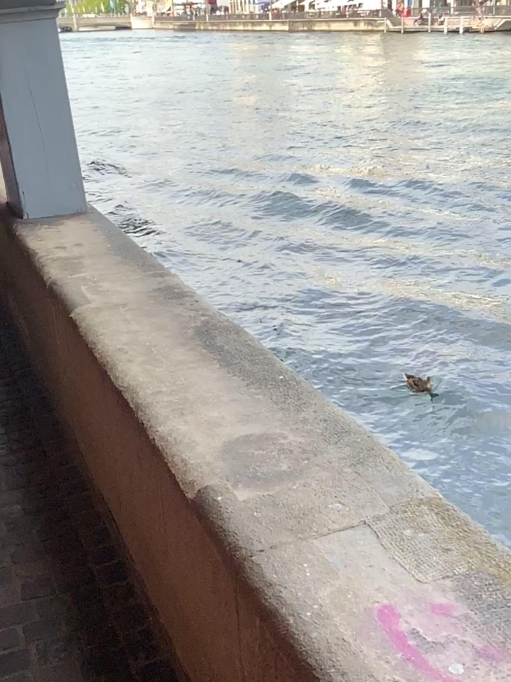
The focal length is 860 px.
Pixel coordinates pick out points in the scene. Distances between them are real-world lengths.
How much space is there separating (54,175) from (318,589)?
10.0 ft

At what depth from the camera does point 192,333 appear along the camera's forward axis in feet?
7.93

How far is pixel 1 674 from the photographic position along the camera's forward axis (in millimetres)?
2036

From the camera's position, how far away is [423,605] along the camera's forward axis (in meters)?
1.26

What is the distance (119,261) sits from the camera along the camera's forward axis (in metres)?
3.16

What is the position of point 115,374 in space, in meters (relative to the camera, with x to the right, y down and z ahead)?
(-0.36, 0.09, 2.21)

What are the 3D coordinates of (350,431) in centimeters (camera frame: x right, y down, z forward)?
(20, 19, 180)

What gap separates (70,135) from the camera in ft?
13.2

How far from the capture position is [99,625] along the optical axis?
2.19m

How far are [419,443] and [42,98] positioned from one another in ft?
9.03

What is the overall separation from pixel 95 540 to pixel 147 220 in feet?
5.01

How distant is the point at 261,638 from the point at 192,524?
0.40 meters

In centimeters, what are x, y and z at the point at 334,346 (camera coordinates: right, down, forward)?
(21, 1, 225)

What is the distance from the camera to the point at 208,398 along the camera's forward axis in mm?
1997

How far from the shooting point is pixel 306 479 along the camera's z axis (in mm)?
1616

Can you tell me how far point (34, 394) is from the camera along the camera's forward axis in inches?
144
